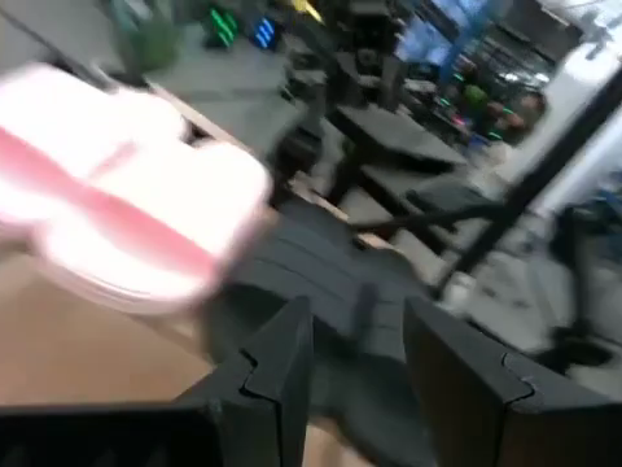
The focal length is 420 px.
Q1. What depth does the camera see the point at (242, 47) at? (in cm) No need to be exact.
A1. around 513 centimetres

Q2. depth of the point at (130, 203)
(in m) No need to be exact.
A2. around 0.26 metres

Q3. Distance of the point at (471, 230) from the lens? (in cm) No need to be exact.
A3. around 71 centimetres

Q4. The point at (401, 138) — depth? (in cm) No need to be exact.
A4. around 123 centimetres

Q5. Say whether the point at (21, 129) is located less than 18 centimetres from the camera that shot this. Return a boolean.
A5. false

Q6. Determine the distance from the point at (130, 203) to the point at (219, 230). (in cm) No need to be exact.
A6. around 6 centimetres

